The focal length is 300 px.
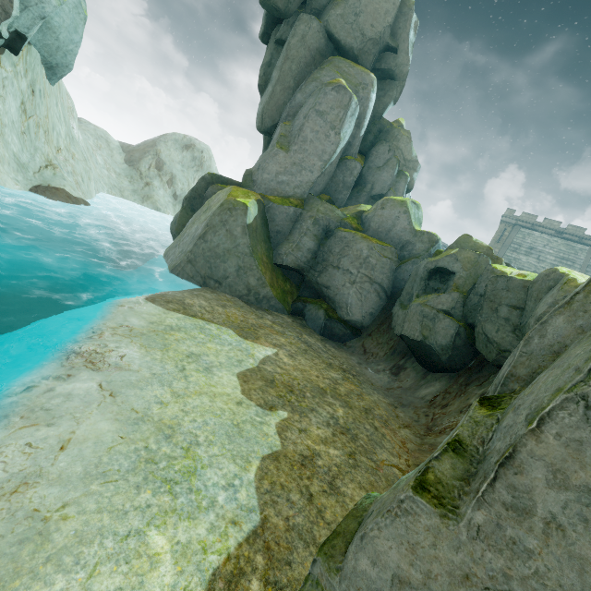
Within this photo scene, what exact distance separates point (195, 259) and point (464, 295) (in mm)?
12836

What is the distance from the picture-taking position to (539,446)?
1.76 meters

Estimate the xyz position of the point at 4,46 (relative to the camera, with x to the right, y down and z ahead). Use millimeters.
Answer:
(-18024, -15396, 18281)

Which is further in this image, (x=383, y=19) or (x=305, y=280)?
(x=383, y=19)

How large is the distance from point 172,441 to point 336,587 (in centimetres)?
381

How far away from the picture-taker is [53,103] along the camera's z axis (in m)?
23.1

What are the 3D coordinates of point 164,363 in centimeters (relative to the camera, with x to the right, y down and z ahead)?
(-331, 172, 748)

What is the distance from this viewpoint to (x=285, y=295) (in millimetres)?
17828

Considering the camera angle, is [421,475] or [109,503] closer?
[421,475]

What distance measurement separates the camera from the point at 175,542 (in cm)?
380

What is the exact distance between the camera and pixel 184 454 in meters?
5.15

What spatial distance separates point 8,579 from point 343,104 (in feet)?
72.5

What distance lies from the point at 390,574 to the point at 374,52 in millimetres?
26904

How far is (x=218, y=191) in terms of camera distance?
18.8 meters

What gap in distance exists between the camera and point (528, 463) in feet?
5.86

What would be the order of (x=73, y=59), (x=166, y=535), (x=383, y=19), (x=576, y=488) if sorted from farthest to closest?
(x=73, y=59) > (x=383, y=19) > (x=166, y=535) > (x=576, y=488)

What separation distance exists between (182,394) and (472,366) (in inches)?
403

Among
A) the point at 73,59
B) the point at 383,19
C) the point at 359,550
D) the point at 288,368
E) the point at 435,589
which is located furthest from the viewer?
the point at 73,59

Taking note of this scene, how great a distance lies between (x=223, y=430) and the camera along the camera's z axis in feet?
20.1

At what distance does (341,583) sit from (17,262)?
21606 mm

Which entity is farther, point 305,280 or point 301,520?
point 305,280

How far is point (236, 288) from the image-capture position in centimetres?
1593

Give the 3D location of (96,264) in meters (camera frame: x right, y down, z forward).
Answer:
(-14.56, -2.26, 21.62)
